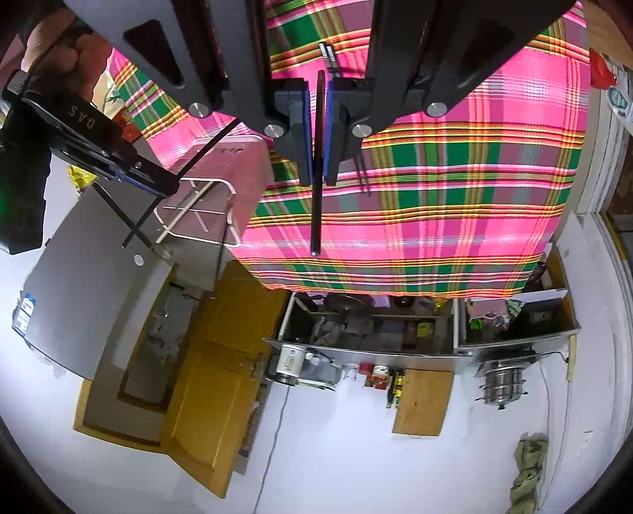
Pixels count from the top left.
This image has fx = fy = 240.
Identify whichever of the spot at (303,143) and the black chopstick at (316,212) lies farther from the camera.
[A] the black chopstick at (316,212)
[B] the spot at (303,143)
[A]
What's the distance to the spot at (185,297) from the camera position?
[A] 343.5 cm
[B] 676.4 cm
[A]
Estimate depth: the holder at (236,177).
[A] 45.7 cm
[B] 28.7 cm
[B]
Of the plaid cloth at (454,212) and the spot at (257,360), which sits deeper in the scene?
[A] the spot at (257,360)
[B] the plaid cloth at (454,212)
[A]
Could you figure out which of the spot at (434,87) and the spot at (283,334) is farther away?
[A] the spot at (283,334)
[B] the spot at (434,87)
[A]
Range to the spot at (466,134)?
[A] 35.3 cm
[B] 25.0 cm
[B]
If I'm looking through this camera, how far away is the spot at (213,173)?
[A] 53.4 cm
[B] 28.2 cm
[B]
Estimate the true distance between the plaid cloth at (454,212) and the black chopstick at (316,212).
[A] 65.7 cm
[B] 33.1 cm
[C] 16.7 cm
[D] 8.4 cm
[B]
